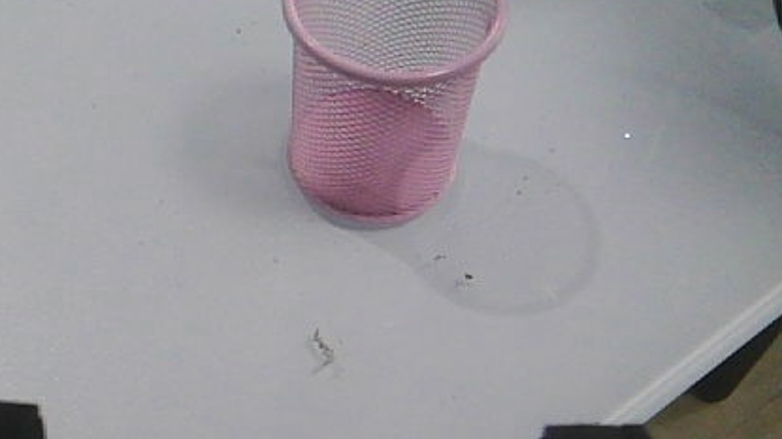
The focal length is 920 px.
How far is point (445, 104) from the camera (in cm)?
36.6
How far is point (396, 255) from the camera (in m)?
0.420
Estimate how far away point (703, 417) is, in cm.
123.3
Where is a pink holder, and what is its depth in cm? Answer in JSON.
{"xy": [392, 12], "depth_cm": 40.8}
